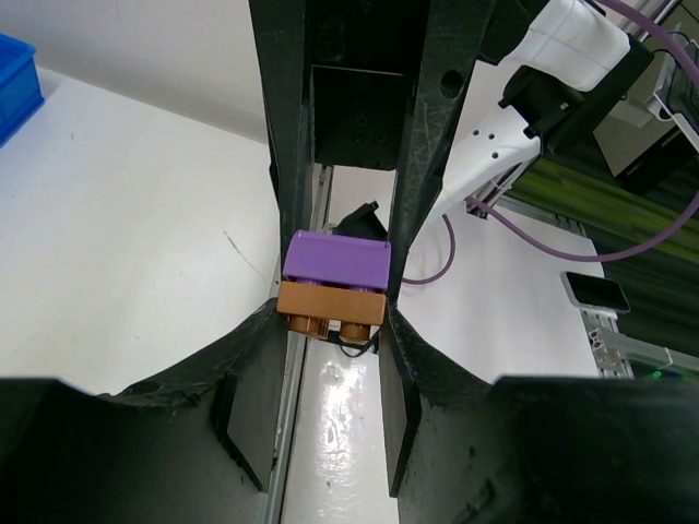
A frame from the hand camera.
Q: How far does the spot at pixel (165, 385) lie from the point of view of this shot? (in centimetres) Leave out the unit.
A: 7.6
Q: camera to the spot at pixel (57, 75) distance pls
(in centimetres) Leave out the unit.
A: 66.8
Q: Can you tell if the spot at pixel (239, 380) is closer to the camera than the spot at pixel (287, 98)?
A: Yes
Q: If I'm looking through this camera, how far away is the spot at pixel (239, 202)? (in centimetres) Leave out the unit.
A: 65.7
Q: The spot at pixel (126, 85) is how far from the camera? (in centimetres) Leave out the unit.
A: 71.6
